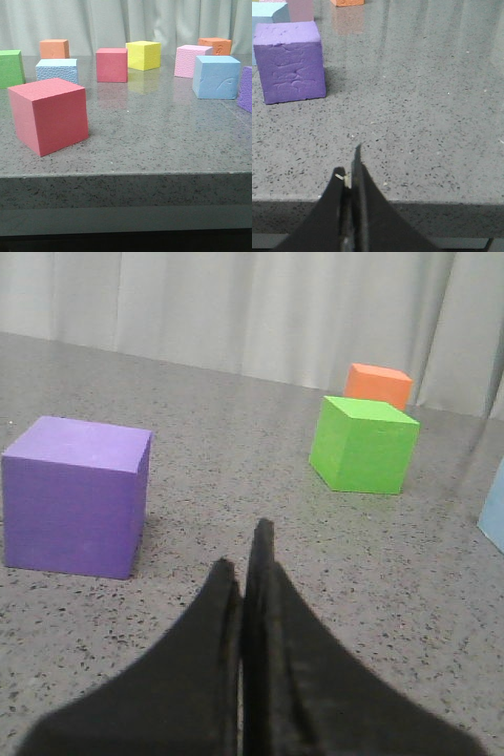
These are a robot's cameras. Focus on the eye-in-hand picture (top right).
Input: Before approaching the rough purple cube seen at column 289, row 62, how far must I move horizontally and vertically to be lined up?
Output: The move is 2.1 in to the left and 1.1 in up.
